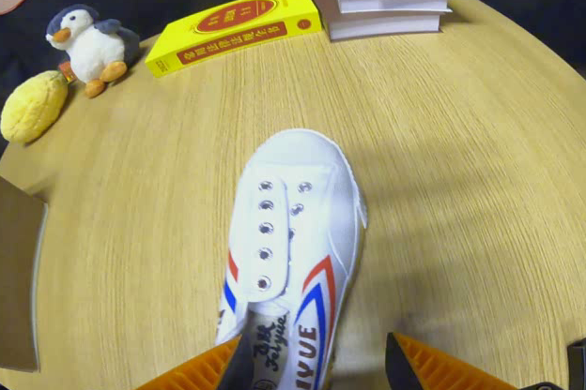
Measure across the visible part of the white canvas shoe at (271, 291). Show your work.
Real size ≈ 6.7 cm
Edge pixels: (223, 283), (344, 303)
Size in pixels = √((344 - 223)² + (303 - 283)²) = 123 px
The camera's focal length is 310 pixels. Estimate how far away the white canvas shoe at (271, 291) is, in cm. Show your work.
Depth = focal length × real size / size in pixels = 310 × 6.7 / 123 = 16.9 cm
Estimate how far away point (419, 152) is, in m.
0.239
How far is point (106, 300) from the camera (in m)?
0.227
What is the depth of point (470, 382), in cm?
8.9
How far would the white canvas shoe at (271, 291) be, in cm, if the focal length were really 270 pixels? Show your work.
Depth = focal length × real size / size in pixels = 270 × 6.7 / 123 = 14.7 cm
